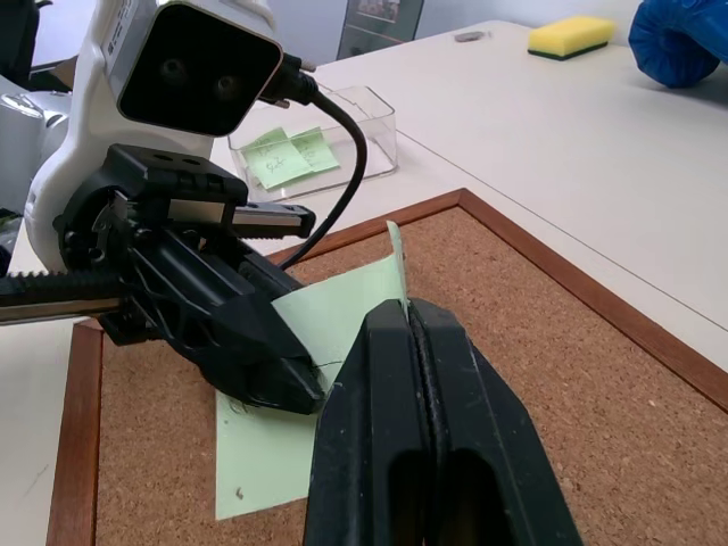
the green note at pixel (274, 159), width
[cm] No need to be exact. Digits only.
5
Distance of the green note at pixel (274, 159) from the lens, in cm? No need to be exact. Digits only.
42
